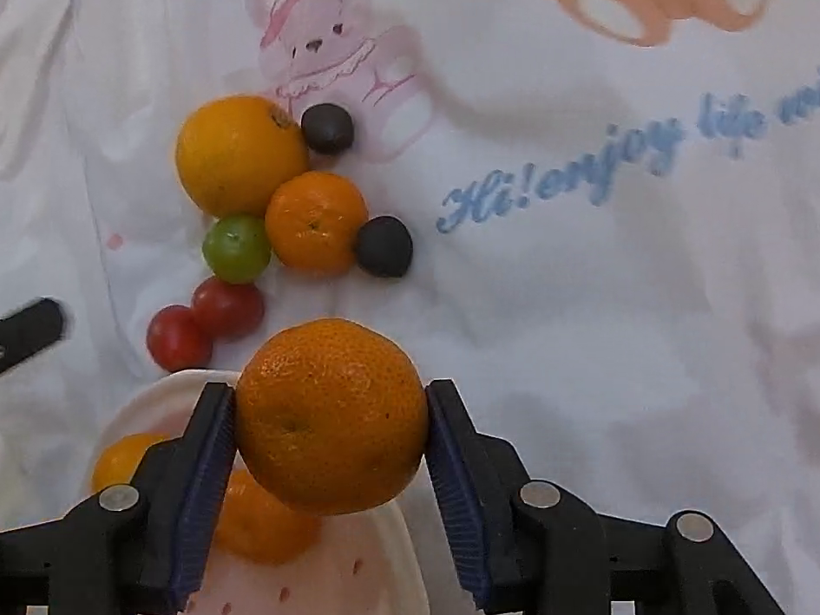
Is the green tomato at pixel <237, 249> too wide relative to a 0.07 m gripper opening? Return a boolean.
false
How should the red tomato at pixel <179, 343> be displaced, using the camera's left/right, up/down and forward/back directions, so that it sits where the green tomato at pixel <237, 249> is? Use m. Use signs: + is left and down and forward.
[-0.030, -0.043, -0.014]
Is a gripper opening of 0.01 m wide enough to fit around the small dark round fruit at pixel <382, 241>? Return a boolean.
false
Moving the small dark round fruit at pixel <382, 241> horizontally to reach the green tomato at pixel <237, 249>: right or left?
left
